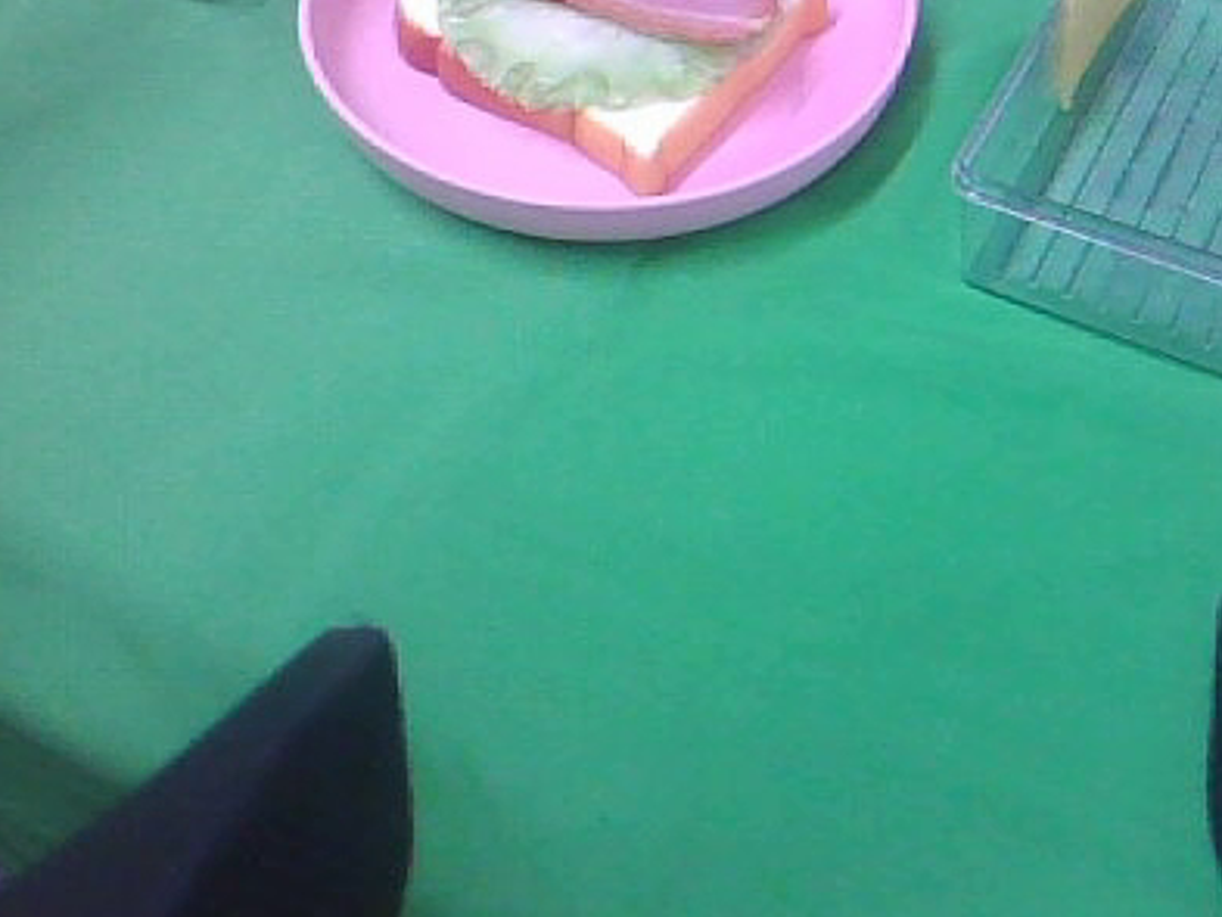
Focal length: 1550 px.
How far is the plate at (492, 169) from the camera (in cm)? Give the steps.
Actual size ≈ 20.1 cm
Edge pixels: (300, 27), (912, 27)
Size in pixels = 912 − 300 = 612 px
Depth = focal length × actual size / size in pixels = 1550 × 20.1 / 612 = 50.9 cm
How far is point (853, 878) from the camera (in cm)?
35.3
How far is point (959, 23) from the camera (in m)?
0.556
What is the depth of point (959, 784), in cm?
36.8
